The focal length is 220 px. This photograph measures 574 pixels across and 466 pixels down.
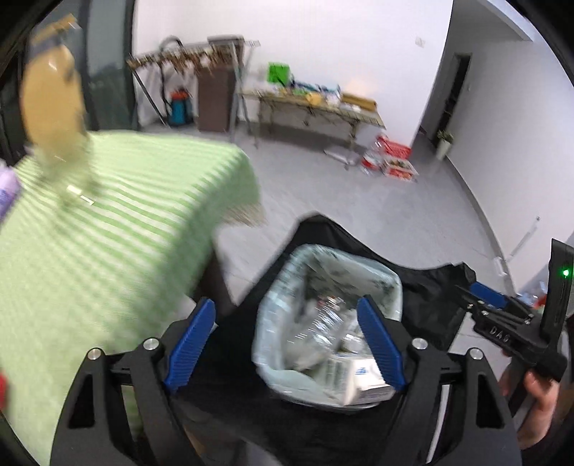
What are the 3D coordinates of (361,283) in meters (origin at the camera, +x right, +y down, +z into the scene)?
(0.146, 0.078, 0.400)

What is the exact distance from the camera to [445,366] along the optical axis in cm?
5.6

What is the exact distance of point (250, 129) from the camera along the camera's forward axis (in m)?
2.031

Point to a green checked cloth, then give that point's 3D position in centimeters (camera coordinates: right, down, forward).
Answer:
(108, 229), at (-16.6, -1.2, 15.8)

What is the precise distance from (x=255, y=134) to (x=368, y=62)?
1.299 meters

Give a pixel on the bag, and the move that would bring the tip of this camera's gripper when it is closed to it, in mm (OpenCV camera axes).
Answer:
(323, 323), offset (80, 134, 307)

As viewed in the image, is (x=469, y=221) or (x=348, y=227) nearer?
(x=348, y=227)

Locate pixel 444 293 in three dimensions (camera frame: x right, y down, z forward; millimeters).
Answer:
(343, 108, 375)

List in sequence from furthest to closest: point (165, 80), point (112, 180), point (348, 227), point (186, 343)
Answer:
point (165, 80), point (348, 227), point (112, 180), point (186, 343)

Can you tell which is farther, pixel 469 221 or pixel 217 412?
pixel 469 221

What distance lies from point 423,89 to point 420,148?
4.960 ft

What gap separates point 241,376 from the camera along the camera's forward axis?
1.171 ft

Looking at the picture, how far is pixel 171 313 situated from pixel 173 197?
11.2cm

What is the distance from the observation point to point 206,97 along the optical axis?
165.3 centimetres

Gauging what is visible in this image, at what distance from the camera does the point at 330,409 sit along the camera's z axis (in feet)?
0.870

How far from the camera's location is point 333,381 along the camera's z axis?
0.278 metres

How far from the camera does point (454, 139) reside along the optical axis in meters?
2.339

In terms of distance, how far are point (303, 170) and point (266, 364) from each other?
154.8 centimetres

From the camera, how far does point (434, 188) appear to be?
1856 millimetres
